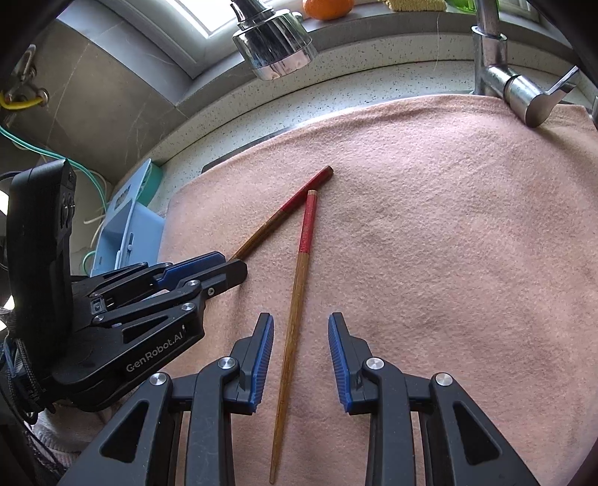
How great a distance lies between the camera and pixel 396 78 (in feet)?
0.70

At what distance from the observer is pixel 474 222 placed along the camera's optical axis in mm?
106

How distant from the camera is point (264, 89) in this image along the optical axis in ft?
0.92

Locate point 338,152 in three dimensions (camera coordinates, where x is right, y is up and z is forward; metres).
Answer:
(0.029, 0.083, 0.164)

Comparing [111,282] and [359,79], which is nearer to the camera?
[111,282]

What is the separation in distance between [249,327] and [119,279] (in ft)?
0.35

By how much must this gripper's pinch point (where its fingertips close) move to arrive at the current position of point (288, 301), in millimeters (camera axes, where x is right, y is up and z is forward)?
(-9, 10, 18)

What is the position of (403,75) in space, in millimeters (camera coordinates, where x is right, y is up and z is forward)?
(137, 245, 211)

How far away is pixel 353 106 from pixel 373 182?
156 millimetres

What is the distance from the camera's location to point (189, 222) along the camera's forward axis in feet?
0.73

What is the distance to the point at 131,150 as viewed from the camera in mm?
370

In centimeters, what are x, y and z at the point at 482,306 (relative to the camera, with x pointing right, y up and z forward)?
(9.6, -2.5, 9.2)

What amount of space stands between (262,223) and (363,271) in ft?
0.29

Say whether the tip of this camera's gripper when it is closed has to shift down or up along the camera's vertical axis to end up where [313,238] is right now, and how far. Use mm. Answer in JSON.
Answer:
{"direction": "up", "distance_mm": 51}

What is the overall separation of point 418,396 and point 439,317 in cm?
5.4

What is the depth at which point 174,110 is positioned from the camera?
0.30 metres

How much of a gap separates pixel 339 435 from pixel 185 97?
0.48 m

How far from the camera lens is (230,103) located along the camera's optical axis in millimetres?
299

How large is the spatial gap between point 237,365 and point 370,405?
4.9cm

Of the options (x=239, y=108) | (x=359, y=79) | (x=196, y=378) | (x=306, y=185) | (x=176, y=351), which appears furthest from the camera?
(x=239, y=108)

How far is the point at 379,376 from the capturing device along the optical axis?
0.232 ft

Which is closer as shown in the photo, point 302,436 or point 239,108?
point 302,436

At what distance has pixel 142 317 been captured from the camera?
0.10 metres

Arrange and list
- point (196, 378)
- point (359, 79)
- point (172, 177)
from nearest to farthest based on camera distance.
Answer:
point (196, 378) < point (359, 79) < point (172, 177)

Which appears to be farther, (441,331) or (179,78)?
(179,78)

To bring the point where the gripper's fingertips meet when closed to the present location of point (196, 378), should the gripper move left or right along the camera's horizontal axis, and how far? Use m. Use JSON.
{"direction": "left", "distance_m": 0.037}

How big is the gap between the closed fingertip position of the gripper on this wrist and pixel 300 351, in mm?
21
